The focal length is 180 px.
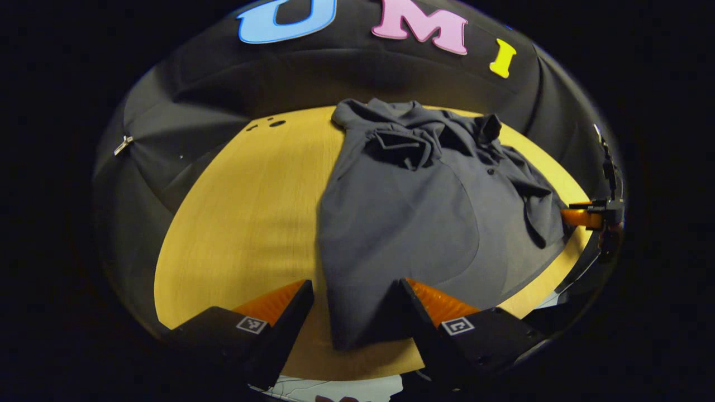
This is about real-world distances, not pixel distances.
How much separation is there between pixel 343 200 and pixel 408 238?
0.10 metres

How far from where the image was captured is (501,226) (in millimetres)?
179

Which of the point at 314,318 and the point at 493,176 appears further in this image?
the point at 493,176

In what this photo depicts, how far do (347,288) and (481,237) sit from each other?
0.17 meters

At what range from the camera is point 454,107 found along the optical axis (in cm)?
53.3

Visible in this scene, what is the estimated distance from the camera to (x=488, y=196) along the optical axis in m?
0.22

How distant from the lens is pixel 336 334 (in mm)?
113

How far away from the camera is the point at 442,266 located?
0.16 meters

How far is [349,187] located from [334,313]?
6.82 inches

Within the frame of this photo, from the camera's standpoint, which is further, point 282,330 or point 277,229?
point 277,229

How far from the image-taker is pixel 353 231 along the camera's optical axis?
0.629ft

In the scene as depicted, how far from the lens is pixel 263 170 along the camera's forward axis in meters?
0.27

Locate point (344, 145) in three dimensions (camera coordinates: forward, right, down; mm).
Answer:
(314, -23, -124)

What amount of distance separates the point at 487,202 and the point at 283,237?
27.7 centimetres

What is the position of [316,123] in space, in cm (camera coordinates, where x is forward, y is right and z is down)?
(41.8, -10.6, -24.1)

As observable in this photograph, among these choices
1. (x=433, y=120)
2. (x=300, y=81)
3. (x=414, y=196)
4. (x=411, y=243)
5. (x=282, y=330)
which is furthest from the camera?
(x=300, y=81)

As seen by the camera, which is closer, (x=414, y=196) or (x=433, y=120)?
(x=414, y=196)

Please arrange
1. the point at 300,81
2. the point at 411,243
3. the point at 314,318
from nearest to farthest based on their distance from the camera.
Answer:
1. the point at 314,318
2. the point at 411,243
3. the point at 300,81

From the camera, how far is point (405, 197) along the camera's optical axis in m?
0.22

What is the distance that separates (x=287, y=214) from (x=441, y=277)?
0.19 m

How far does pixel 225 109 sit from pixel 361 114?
1.677 feet

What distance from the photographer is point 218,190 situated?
247mm

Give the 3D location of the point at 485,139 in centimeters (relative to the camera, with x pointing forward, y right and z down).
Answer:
(27.1, 26.2, -14.9)
